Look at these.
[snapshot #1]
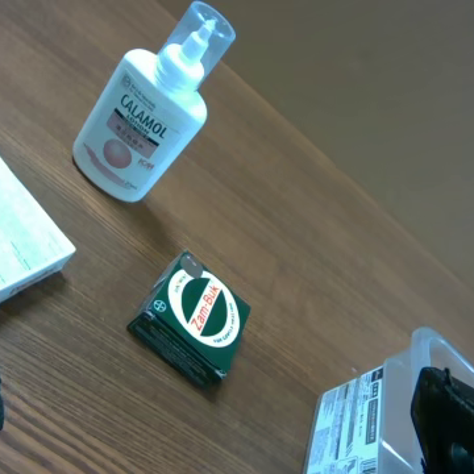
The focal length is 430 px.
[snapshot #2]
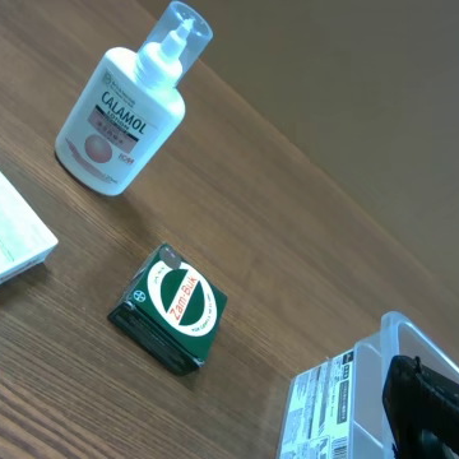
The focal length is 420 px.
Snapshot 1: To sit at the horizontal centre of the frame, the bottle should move right.
